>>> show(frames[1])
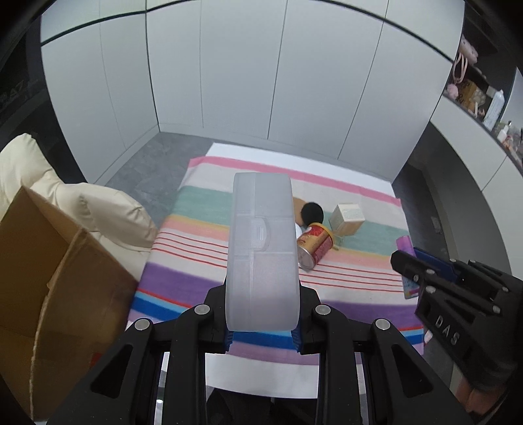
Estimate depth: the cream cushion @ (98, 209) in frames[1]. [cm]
The depth is 31.1 cm.
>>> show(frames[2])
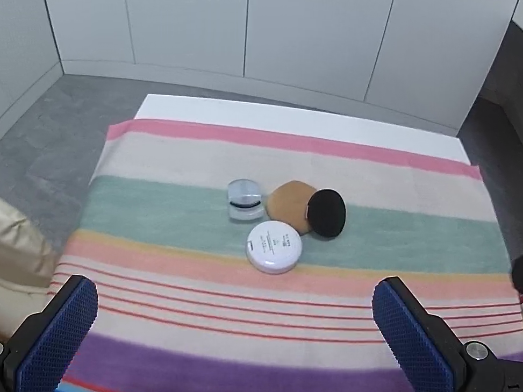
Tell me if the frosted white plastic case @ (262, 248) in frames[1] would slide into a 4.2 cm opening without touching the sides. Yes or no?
Yes.
